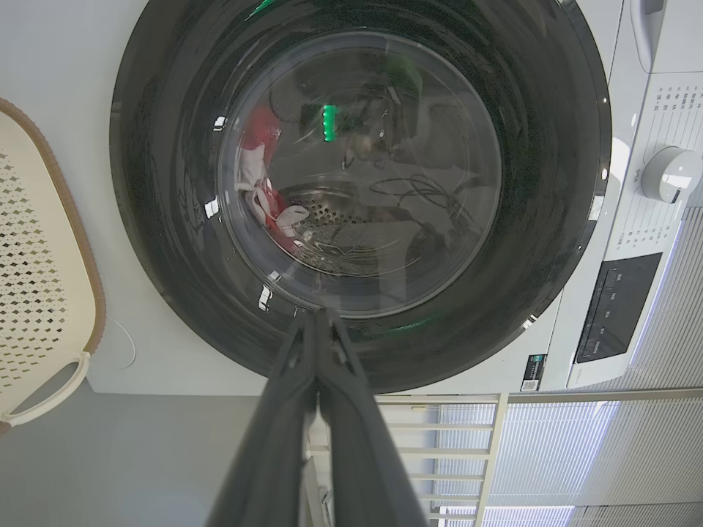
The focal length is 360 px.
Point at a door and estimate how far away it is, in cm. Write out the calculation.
Location: (166, 184)
Opposite edges: (116, 196), (596, 196)
Size in the image = 596 − 116 = 480 px
True size ≈ 42.9 cm
Distance from the camera = focal length × true size / size in the image = 360 × 42.9 / 480 = 32.2 cm
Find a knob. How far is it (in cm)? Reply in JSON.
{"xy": [671, 174], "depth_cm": 32.1}
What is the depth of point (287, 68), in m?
0.325
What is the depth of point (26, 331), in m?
0.399
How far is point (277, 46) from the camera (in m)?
0.303
